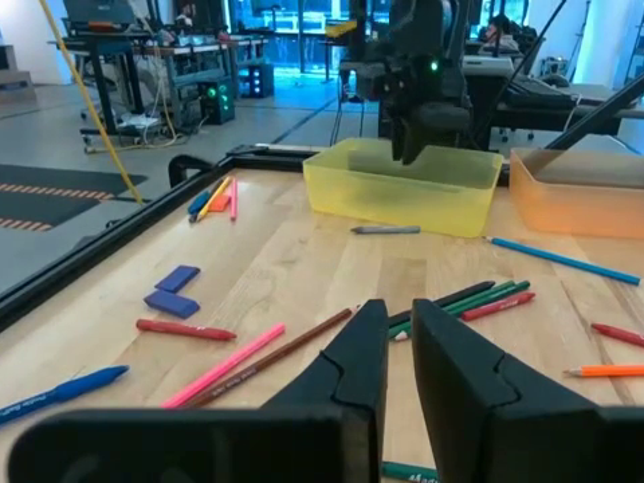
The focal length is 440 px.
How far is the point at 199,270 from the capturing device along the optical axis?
0.468 metres

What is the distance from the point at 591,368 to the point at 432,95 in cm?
35.0

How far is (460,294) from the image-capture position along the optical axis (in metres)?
0.406

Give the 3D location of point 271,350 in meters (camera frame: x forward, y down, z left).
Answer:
(0.352, 0.088, 0.039)

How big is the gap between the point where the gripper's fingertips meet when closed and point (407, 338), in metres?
0.261

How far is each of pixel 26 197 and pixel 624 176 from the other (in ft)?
11.576

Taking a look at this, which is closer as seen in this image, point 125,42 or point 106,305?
point 106,305

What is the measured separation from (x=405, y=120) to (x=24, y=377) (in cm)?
45.9

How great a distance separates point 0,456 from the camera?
27.3 cm

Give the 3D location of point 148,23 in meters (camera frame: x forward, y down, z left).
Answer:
(4.155, -2.011, 1.590)

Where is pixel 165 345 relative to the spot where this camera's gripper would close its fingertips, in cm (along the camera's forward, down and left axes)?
(25.4, 6.4, 14.5)

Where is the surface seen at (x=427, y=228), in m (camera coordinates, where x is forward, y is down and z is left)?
(0.557, -0.017, -0.138)

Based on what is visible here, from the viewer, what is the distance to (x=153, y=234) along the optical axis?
0.556 metres

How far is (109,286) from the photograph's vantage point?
445 millimetres

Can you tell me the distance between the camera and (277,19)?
198.71 inches

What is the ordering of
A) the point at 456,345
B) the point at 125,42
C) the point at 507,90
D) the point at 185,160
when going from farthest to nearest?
the point at 125,42 → the point at 507,90 → the point at 185,160 → the point at 456,345

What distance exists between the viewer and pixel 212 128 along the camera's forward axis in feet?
16.245

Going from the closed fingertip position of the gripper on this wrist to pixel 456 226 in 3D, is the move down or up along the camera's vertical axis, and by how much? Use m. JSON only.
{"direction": "up", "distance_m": 0.040}

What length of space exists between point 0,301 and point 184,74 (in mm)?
5014

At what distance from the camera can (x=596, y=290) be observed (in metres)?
0.414

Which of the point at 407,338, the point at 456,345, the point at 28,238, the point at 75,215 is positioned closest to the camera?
the point at 456,345

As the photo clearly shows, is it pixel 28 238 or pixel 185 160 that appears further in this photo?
pixel 28 238

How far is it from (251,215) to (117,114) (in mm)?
4579

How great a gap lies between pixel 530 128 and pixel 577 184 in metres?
0.465

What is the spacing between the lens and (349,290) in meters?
0.427

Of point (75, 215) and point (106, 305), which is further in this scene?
point (75, 215)

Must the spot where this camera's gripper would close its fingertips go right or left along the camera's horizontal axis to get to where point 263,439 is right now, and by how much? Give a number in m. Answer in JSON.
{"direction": "left", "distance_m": 0.025}
